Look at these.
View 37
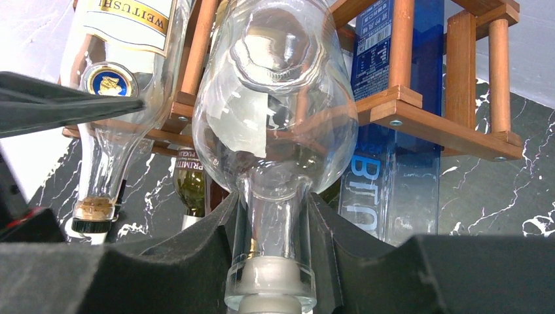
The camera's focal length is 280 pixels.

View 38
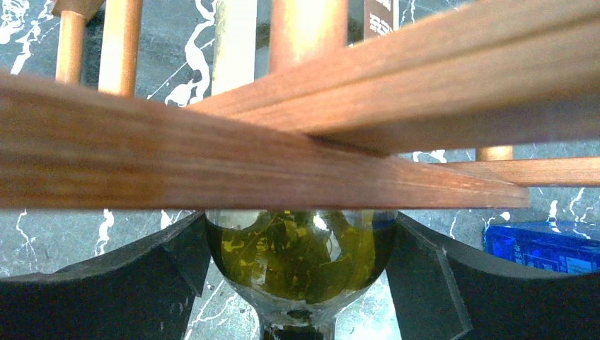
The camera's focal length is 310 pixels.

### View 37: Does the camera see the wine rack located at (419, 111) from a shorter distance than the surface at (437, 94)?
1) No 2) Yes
2

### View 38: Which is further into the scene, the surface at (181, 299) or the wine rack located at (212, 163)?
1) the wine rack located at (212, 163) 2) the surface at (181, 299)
2

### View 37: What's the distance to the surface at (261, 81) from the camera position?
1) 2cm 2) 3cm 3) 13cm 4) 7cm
3

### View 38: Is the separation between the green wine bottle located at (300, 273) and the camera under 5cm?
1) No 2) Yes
1

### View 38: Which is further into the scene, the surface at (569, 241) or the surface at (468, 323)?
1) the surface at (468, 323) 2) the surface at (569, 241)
2

